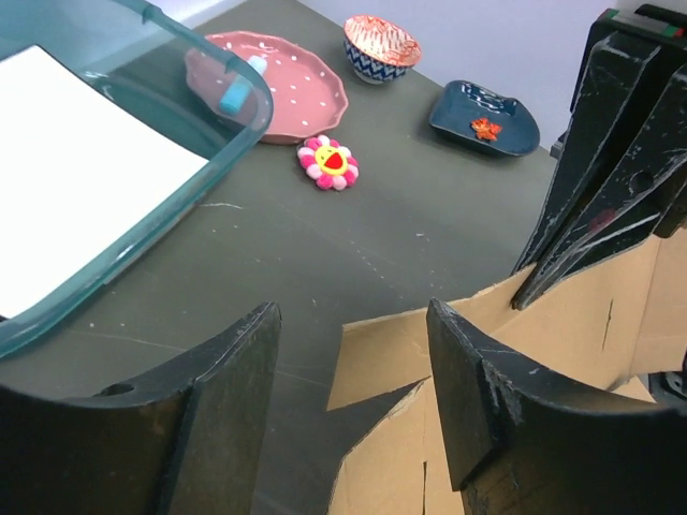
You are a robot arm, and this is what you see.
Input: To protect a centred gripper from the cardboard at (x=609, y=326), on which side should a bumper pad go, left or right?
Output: Right
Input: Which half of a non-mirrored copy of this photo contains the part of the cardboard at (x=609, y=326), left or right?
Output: Right
